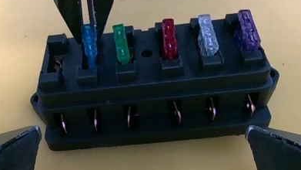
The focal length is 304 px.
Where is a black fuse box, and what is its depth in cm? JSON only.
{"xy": [155, 86], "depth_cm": 11.7}
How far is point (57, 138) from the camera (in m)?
0.130
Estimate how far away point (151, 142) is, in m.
0.131
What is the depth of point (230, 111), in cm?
12.7
